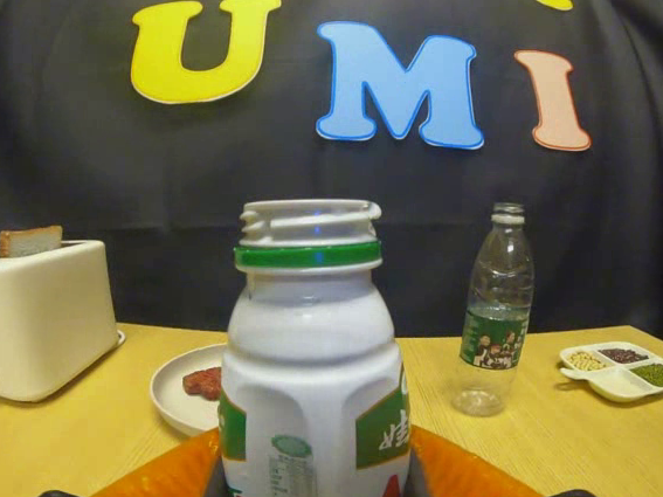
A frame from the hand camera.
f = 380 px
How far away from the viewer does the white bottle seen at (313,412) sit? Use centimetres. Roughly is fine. 8 cm.
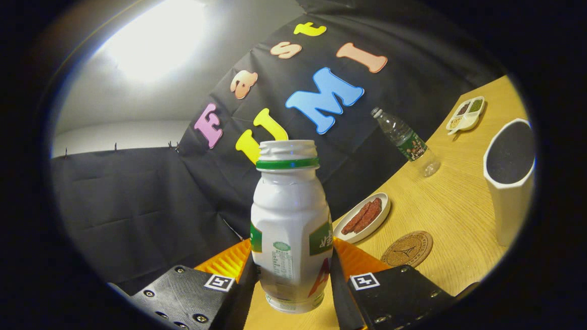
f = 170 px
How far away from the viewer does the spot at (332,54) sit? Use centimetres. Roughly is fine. 73 cm.
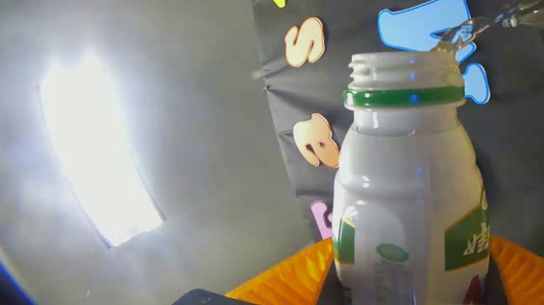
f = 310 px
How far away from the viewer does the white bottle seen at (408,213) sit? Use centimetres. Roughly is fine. 8 cm.
